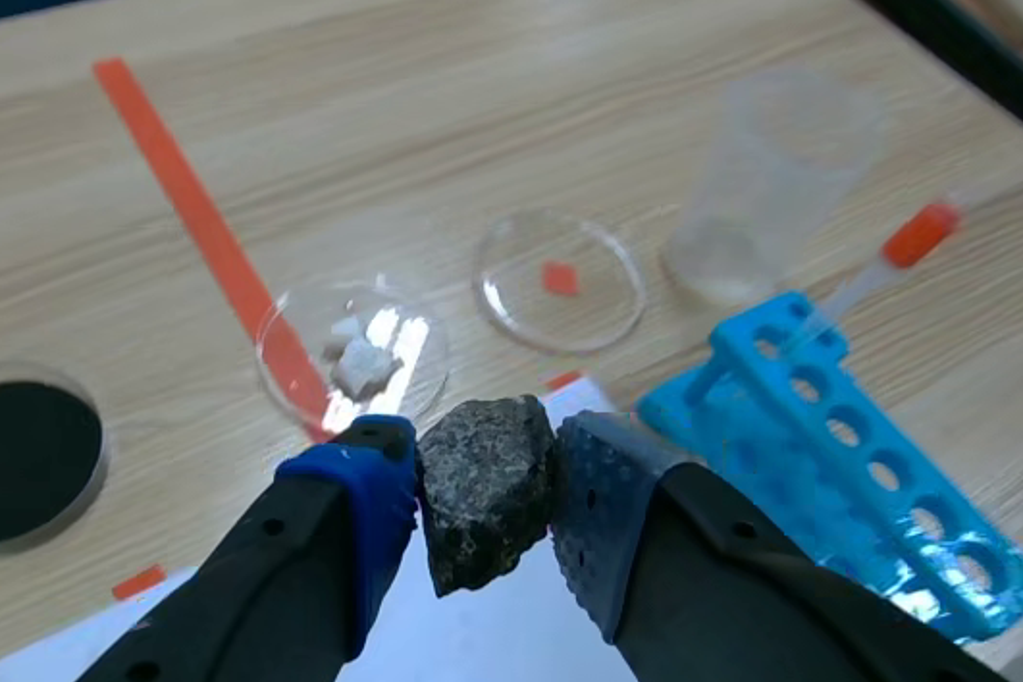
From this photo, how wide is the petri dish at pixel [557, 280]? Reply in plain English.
My estimate is 3.7 inches.
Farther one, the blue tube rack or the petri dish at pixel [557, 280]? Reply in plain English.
That would be the petri dish.
